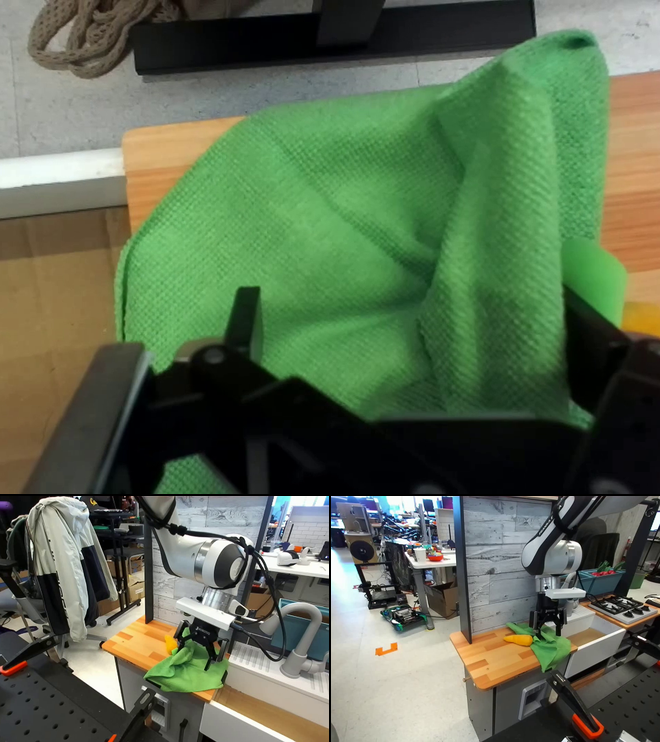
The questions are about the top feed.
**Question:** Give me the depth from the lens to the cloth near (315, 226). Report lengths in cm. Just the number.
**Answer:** 19.0

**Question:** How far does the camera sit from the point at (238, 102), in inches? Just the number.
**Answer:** 30.3

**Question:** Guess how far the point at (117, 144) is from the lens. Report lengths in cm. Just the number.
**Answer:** 75.5

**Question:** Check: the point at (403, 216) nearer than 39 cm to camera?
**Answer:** yes

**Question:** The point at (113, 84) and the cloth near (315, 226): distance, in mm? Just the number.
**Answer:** 695

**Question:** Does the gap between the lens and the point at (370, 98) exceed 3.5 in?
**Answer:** yes

